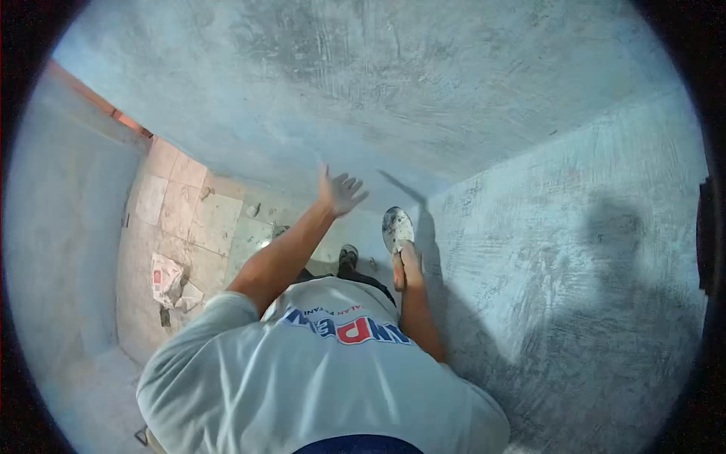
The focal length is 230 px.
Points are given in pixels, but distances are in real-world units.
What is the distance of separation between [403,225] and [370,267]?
0.742 metres

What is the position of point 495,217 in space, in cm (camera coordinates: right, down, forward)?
(28.5, -4.0, 43.2)

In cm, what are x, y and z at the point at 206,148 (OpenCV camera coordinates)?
(-70.3, -39.8, 83.4)

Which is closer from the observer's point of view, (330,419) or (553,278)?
(330,419)

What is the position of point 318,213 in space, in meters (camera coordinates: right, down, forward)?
(-0.086, -0.047, 0.472)

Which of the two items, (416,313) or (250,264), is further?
(416,313)

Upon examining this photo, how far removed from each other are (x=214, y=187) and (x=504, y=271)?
1616mm

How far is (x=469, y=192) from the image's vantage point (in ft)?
1.863

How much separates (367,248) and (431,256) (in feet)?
2.300

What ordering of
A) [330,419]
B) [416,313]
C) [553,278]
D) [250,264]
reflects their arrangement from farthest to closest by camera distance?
[416,313] > [250,264] > [553,278] > [330,419]

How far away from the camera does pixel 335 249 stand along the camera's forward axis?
55.18 inches

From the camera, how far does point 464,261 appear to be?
52.3cm

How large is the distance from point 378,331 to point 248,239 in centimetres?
129.4

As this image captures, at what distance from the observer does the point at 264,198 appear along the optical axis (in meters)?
1.372

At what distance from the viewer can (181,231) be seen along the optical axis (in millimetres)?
1244

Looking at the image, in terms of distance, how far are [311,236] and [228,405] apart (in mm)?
352

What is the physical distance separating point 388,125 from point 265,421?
1.729 ft

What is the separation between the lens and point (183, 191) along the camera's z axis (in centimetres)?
125.2

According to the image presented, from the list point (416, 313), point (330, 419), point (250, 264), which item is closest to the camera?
point (330, 419)

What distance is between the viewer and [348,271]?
138.1 cm

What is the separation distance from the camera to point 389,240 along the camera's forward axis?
703 millimetres

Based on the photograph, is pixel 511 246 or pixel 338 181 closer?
pixel 511 246

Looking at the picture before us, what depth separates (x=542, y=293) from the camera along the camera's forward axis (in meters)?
0.261
